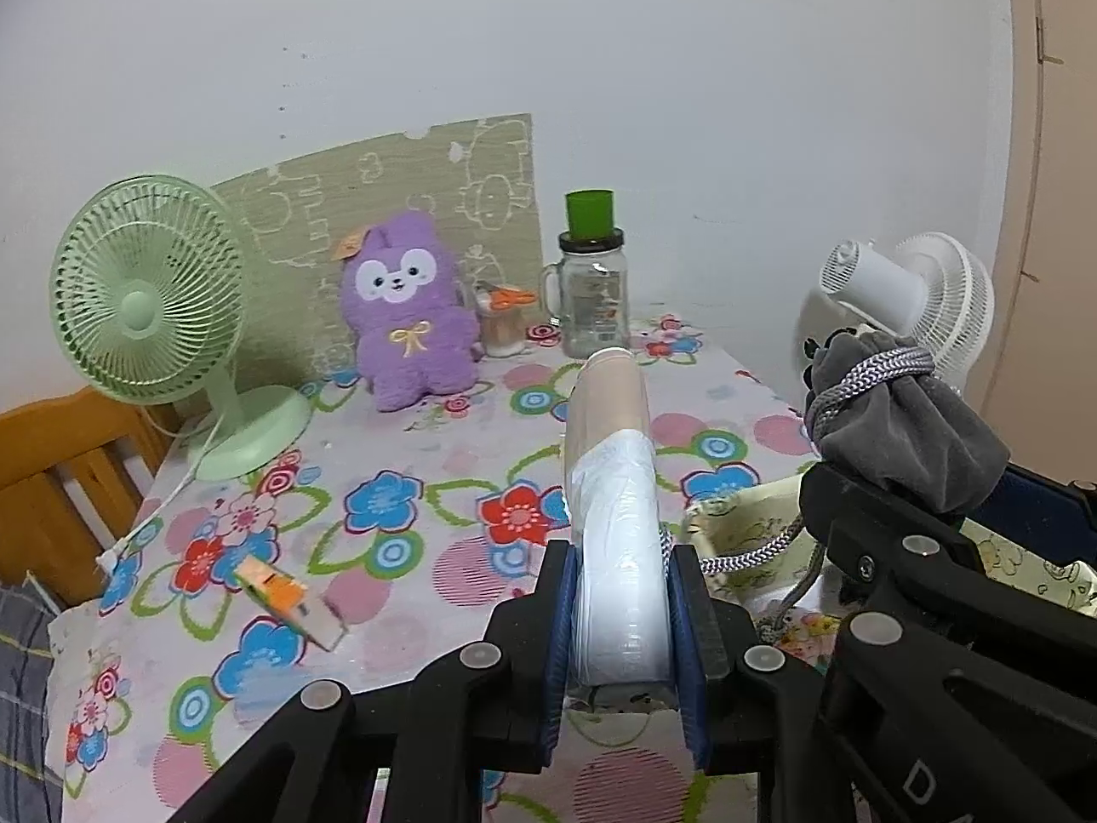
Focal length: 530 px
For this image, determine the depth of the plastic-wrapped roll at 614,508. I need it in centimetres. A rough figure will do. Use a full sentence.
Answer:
The distance between the lens and the plastic-wrapped roll at 614,508 is 12 centimetres.
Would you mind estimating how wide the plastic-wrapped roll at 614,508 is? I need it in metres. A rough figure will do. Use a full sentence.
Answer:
The breadth of the plastic-wrapped roll at 614,508 is about 0.02 metres.
